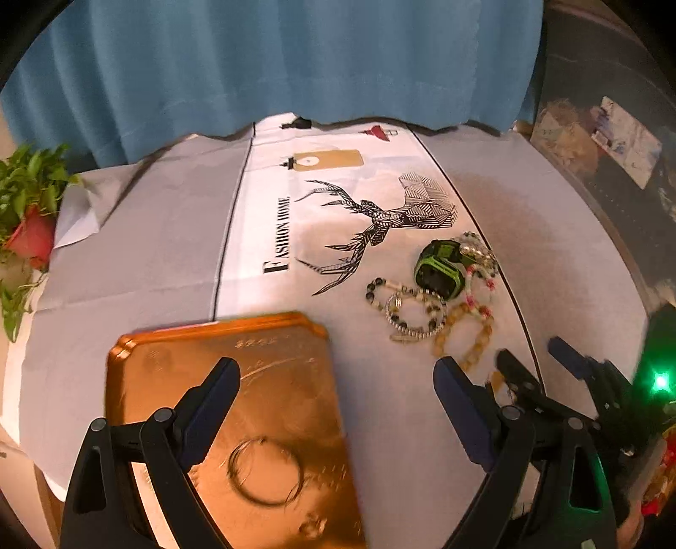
How far is the orange metal tray at pixel <169, 359> from me, looking through this camera (centimeters)? Round it. Just the number.
22
Taking 80 centimeters as the threshold, is the surface at <190, 196> beyond it from the camera?
No.
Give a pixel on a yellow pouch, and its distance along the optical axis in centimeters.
No yellow pouch in view.
Are the camera and the green-black watch more than 60 centimeters apart?
No.
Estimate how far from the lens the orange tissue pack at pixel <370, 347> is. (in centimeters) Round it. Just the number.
Not in view.
